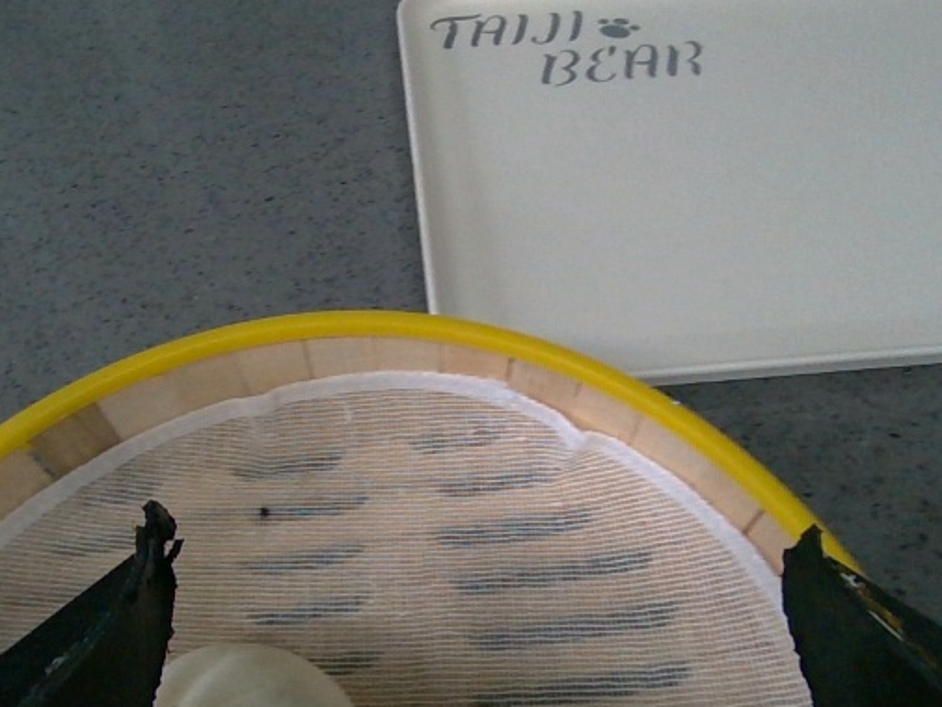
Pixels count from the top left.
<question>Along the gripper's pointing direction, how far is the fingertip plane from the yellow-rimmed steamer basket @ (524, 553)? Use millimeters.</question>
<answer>About 66mm along the axis.</answer>
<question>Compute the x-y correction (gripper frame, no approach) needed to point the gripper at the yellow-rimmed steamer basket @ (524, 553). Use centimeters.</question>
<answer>It's 2.1cm to the right and 5.4cm down.</answer>
